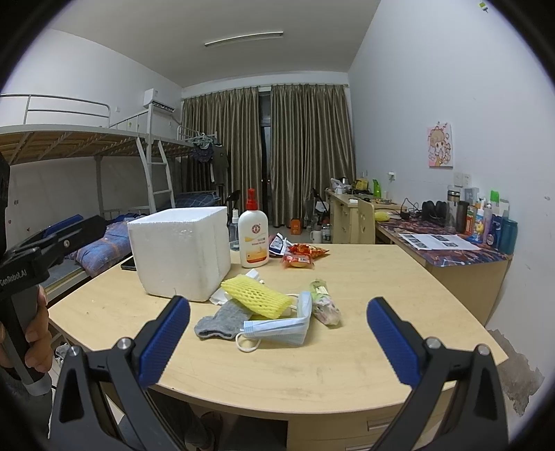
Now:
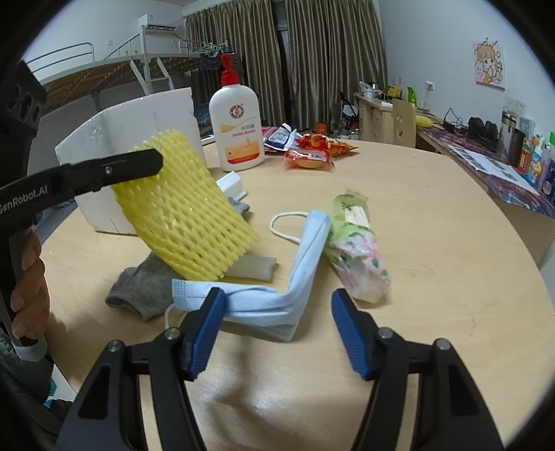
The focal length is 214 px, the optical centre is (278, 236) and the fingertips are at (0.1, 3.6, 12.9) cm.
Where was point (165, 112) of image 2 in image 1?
[217, 226]
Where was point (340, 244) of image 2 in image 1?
[316, 302]
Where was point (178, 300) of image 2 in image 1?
[247, 328]
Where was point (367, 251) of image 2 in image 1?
[329, 301]
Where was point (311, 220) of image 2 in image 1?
[303, 295]
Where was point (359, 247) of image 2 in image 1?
[325, 301]
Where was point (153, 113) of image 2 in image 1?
[213, 225]
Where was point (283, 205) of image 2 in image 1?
[288, 289]
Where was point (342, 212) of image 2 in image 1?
[314, 289]
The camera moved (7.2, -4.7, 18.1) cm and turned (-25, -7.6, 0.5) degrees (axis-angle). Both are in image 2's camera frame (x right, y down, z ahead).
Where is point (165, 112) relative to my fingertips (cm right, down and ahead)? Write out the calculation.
Same point in image 1: (217, 226)
Lens distortion: too large to triangulate
Depth ≈ 20.9 cm
Right of the camera ≈ -14.3 cm
Down from the camera ≈ -15.7 cm
From the fingertips = (right, down, depth) - fingertips = (-14.3, -15.7, 20.9) - (0.1, 3.6, 12.9) = (-14.4, -19.3, 8.0) cm
Between the fingers? no
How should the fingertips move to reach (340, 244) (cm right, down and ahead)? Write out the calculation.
Same point in image 1: (316, 302)
Lens distortion: too large to triangulate
Depth ≈ 13.7 cm
Right of the camera ≈ 4.2 cm
Down from the camera ≈ 0.6 cm
From the fingertips = (right, down, depth) - fingertips = (4.2, 0.6, 13.7) - (0.1, 3.6, 12.9) = (4.1, -3.0, 0.8) cm
Between the fingers? no
